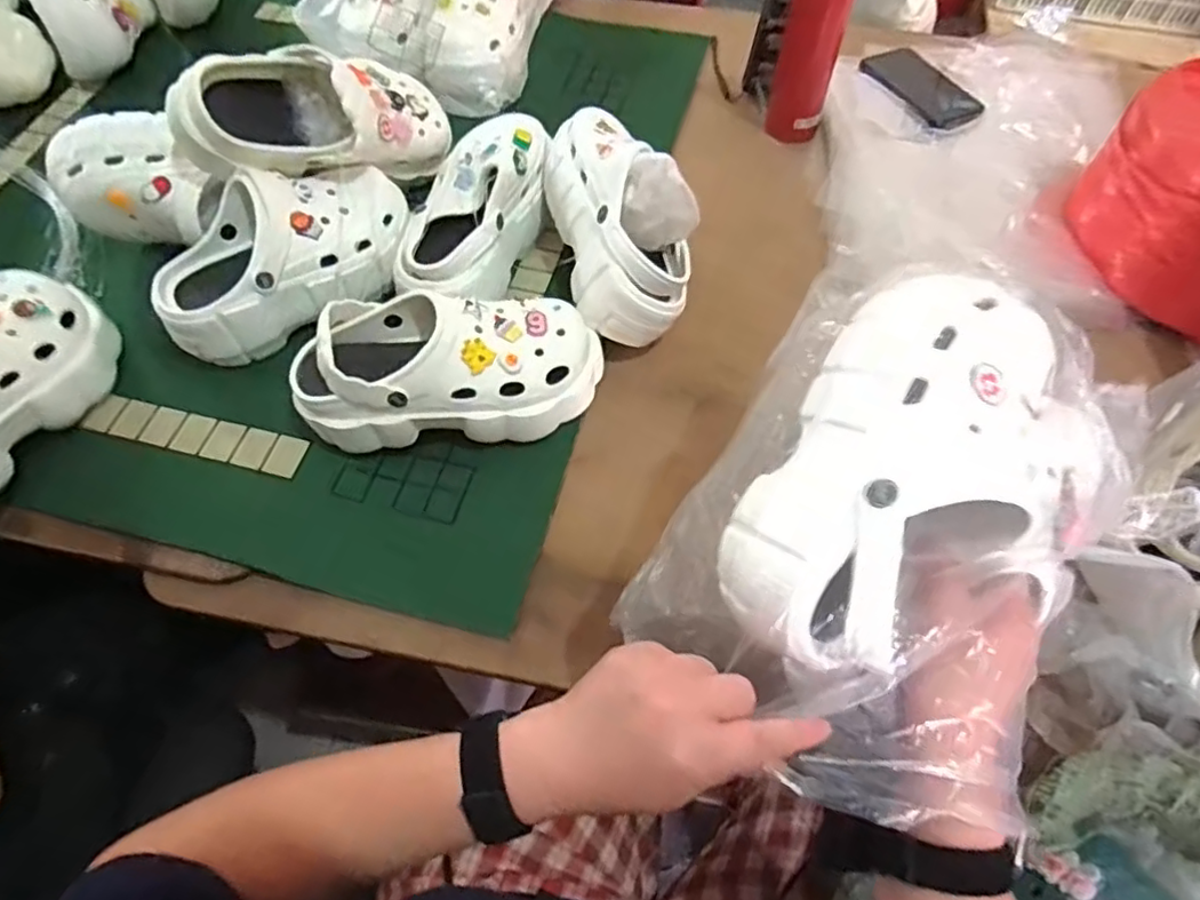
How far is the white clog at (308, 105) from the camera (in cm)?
65.9
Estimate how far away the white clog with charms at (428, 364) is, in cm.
58.8
